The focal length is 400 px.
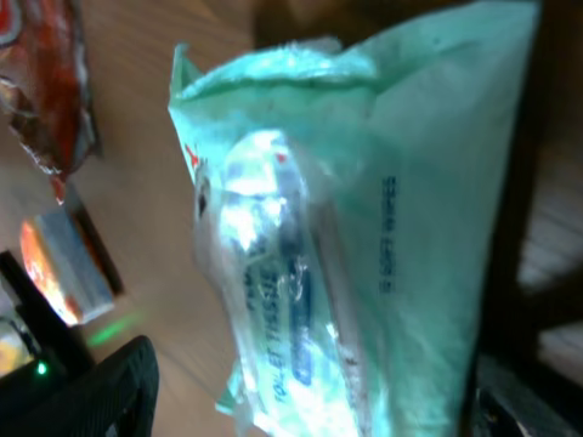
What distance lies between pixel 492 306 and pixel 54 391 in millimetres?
491

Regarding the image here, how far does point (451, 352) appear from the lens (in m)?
0.08

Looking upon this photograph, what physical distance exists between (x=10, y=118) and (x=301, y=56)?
16.3 centimetres

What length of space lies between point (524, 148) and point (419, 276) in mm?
29

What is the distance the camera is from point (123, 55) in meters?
0.15

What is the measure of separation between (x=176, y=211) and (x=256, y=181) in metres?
0.10

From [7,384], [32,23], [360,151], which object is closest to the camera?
[360,151]

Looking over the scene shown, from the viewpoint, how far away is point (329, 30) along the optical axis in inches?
3.41

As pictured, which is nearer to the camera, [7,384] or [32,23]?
[32,23]

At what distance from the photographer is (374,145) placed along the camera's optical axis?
0.211ft

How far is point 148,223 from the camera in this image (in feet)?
0.62

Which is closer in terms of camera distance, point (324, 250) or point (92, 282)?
point (324, 250)

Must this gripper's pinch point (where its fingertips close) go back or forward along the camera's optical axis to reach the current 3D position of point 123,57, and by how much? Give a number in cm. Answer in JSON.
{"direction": "forward", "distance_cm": 5.3}

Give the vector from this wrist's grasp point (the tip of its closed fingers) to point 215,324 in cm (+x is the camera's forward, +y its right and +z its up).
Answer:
(8.6, -3.6, -1.4)

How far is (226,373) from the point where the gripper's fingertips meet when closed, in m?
0.11

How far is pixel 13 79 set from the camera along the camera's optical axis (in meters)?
0.16

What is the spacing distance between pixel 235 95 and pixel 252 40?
33 millimetres

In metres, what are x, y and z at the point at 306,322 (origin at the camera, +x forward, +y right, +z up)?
(0.076, 0.003, -0.020)

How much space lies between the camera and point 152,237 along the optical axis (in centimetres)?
19.2

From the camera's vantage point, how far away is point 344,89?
0.226 ft

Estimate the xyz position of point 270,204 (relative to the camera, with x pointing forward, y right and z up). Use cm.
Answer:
(7.0, -0.4, 0.2)

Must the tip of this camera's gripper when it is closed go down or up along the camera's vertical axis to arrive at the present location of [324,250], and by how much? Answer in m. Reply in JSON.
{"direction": "up", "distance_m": 0.029}

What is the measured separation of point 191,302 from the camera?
0.625 feet

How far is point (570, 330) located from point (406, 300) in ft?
0.11

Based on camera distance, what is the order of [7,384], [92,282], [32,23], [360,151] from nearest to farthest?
[360,151], [32,23], [92,282], [7,384]

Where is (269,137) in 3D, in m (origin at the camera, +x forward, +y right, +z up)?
(0.067, -0.004, 0.014)

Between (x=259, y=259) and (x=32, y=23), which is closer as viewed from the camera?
(x=259, y=259)
